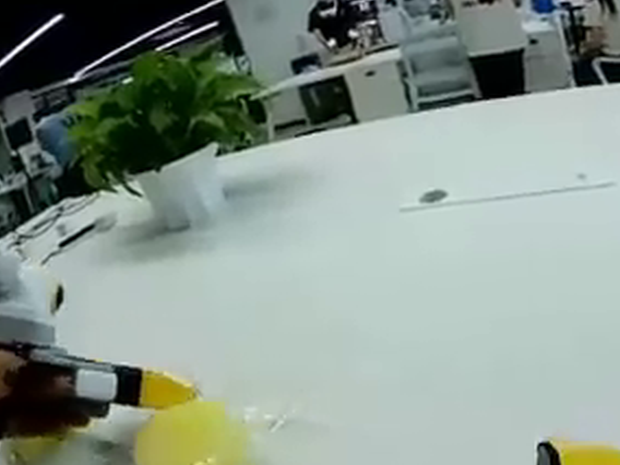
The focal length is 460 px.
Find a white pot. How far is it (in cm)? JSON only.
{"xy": [184, 193], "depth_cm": 81.2}
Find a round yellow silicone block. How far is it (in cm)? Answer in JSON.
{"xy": [188, 448], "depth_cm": 27.7}
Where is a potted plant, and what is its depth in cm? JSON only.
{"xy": [156, 132], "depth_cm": 75.6}
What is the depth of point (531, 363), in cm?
28.3
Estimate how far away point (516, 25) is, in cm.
221.0
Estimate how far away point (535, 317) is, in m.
0.322
